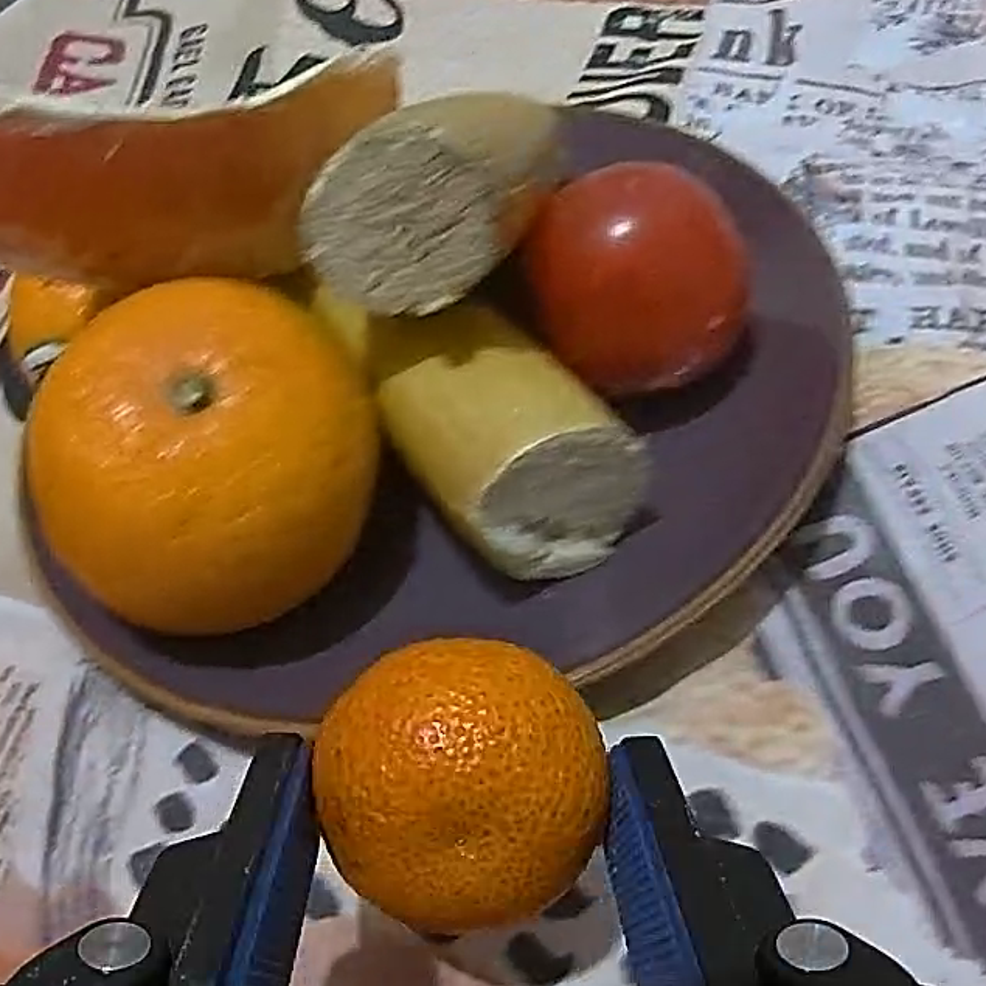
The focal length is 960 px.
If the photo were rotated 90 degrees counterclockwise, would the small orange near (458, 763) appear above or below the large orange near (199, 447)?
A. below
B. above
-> B. above
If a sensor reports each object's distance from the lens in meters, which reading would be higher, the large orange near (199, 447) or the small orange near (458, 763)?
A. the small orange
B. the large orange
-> B. the large orange
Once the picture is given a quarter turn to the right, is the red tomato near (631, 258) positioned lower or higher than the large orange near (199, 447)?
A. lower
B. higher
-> A. lower
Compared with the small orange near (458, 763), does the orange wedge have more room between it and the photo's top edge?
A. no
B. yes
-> A. no
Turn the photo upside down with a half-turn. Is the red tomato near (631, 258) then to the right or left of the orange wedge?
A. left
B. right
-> A. left
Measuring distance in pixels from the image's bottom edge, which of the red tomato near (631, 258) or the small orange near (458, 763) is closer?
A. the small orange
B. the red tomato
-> A. the small orange
